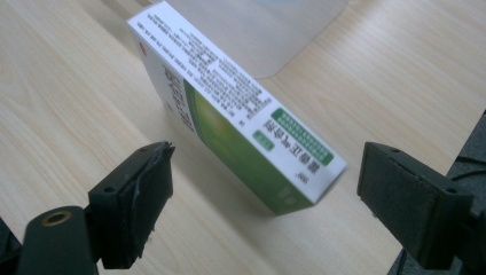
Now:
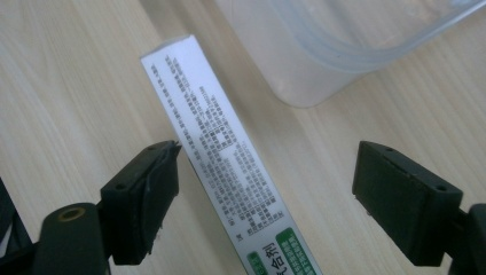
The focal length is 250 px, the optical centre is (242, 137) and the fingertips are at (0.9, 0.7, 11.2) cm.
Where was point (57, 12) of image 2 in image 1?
[33, 52]
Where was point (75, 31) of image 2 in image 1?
[52, 63]
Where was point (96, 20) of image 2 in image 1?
[70, 52]
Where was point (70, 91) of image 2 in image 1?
[55, 111]
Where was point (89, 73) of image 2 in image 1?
[72, 94]
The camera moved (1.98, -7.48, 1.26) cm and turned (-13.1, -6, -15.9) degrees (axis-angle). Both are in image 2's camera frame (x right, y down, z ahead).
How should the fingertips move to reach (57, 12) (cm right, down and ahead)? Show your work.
In image 1: (33, 52)
Lens distortion: small
With the camera's turn undone = (33, 52) rotated by (13.1, 6, 15.9) degrees = (89, -65)
Disparity in y = -65 - 12 = -77 px
Pixels from centre = -65 - 137 = -202 px
Depth = (focal length · move down - pixels from centre · move ahead) / disparity = (250 · (-7.48) - (-202) · 1.26) / (-77) = (-1870 - (-254.52)) / (-77) = -1615.48 / (-77) = 21.0 cm
Right of the camera ≈ -15.7 cm
Down from the camera ≈ -10.6 cm
From the fingertips = (right, down, depth) - fingertips = (-15.7, -10.6, 21.0) - (0.9, 0.7, 11.2) = (-16.6, -11.3, 9.8) cm
Would closing now pinch that exact spot? no
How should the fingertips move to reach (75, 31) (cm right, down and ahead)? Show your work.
In image 1: (52, 63)
Lens distortion: small
With the camera's turn undone = (52, 63) rotated by (13.1, 6, 15.9) degrees = (106, -47)
Disparity in y = -47 - 31 = -78 px
Pixels from centre = -47 - 137 = -184 px
Depth = (focal length · move down - pixels from centre · move ahead) / disparity = (250 · (-7.48) - (-184) · 1.26) / (-78) = (-1870 - (-231.84)) / (-78) = -1638.16 / (-78) = 21.0 cm
Right of the camera ≈ -14.2 cm
Down from the camera ≈ -9.0 cm
From the fingertips = (right, down, depth) - fingertips = (-14.2, -9.0, 21.0) - (0.9, 0.7, 11.2) = (-15.1, -9.7, 9.8) cm
Would closing now pinch that exact spot? no
